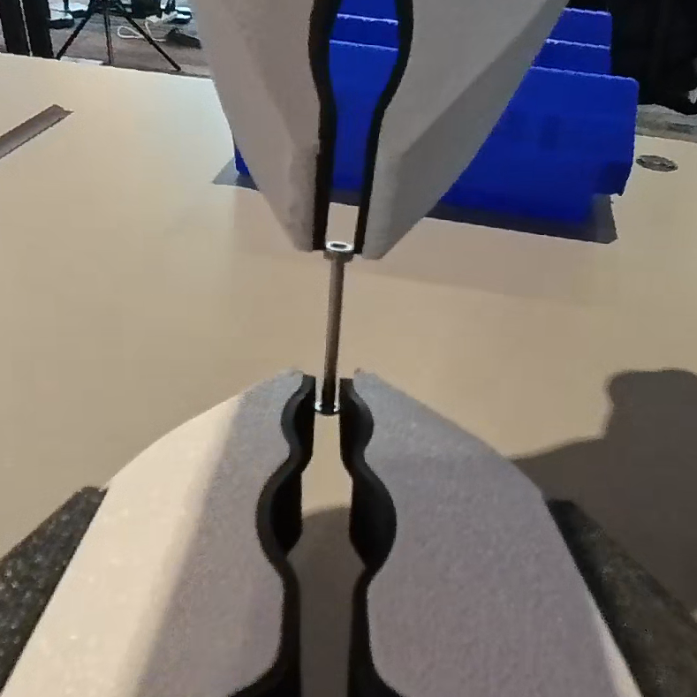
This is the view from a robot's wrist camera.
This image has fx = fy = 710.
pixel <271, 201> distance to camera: 12.6 cm.
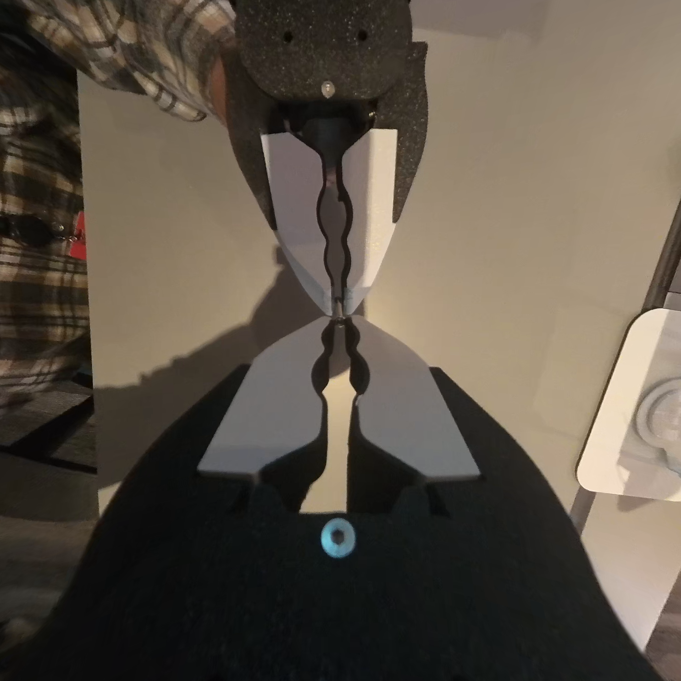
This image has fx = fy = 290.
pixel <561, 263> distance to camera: 29.6 cm.
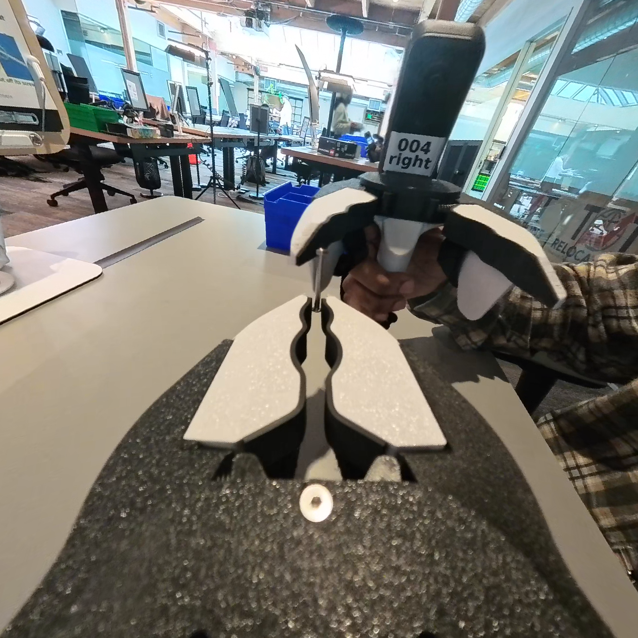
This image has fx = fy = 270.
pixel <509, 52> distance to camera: 390.1 cm.
